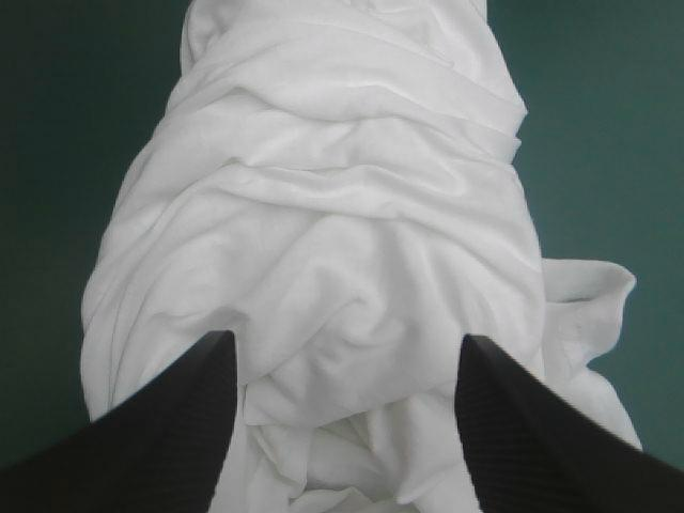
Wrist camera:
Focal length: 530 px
Input: Robot: what's my move to the crumpled white T-shirt seen at 342,214 in my own frame, on all axes in centimetres?
Output: Left: 0.1 cm, up: 0.8 cm, forward: 8.8 cm.
